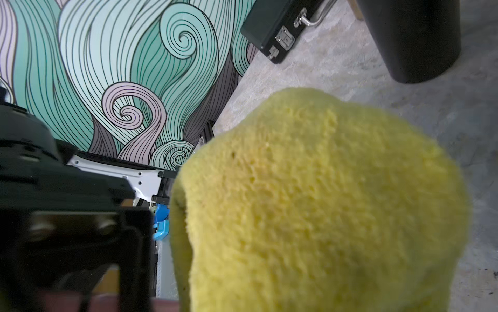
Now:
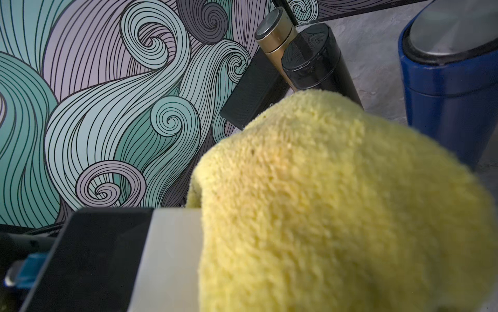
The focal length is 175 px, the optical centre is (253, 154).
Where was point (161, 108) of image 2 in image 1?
[171, 20]
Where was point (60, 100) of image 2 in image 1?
[61, 4]
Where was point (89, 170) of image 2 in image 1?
[110, 90]
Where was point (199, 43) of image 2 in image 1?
out of view
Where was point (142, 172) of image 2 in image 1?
[160, 98]
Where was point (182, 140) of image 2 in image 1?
[199, 64]
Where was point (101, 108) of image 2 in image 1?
[105, 16]
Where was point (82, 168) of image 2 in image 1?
[103, 88]
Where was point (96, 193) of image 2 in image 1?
[122, 115]
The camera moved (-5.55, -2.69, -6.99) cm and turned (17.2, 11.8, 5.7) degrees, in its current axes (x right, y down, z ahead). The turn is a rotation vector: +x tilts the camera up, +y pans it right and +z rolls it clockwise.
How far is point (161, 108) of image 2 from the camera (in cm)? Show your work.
Same point in image 1: (171, 20)
Lens distortion: small, but non-square pixels can throw off triangulation
Estimated depth: about 57.1 cm
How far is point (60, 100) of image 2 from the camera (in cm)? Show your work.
Same point in image 1: (61, 4)
Lens distortion: small, but non-square pixels can throw off triangulation
Estimated depth: about 43.6 cm
